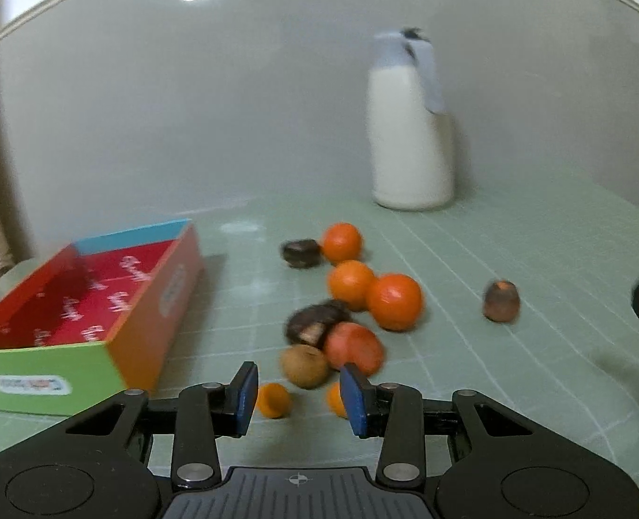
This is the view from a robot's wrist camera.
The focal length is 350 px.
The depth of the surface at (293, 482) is 5.6 cm.
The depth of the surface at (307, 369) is 18.6 cm.
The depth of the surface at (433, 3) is 48.2 cm.
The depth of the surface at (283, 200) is 59.9 cm.
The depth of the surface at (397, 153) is 46.1 cm.
